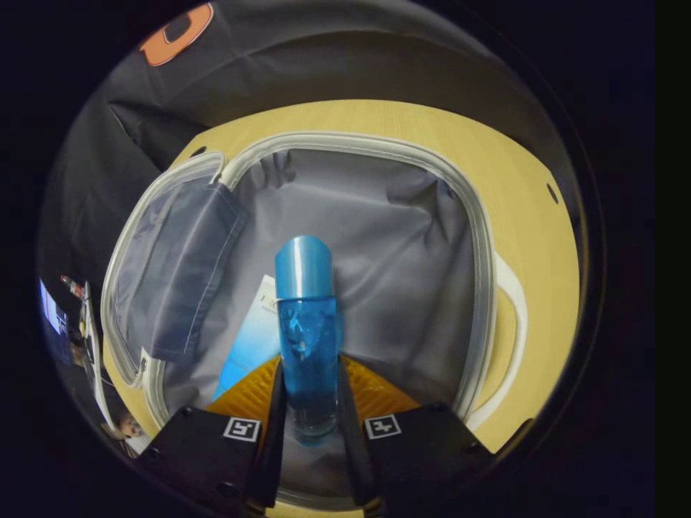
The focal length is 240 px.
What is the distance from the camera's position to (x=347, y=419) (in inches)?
2.92

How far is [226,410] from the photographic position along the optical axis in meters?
0.069

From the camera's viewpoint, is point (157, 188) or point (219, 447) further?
point (157, 188)

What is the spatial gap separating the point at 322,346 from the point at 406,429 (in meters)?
0.069

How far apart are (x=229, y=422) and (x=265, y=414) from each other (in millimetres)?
18

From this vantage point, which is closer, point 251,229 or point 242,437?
point 242,437

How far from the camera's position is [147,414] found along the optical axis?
15.9 cm

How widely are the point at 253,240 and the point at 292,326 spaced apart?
13.5 centimetres

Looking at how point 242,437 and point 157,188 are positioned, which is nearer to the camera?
point 242,437

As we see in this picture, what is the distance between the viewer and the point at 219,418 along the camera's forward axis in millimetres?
59

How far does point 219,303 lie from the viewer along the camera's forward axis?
196mm

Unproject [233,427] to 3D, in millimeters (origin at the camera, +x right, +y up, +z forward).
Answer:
(-37, -68, 56)

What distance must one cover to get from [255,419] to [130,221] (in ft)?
1.286

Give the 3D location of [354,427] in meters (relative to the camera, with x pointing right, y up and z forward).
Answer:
(0.007, -0.071, 0.068)

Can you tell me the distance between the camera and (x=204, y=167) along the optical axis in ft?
0.848

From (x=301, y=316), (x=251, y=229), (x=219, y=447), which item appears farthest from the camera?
(x=251, y=229)

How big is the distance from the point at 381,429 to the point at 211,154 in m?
0.366

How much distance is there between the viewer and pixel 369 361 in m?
0.159

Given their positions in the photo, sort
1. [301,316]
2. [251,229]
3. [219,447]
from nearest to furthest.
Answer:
[219,447], [301,316], [251,229]

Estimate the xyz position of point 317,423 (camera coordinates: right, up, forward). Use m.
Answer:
(-0.012, -0.112, 0.110)

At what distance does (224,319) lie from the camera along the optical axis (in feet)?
0.632

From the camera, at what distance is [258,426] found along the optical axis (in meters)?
0.059

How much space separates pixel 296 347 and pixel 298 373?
0.016 metres
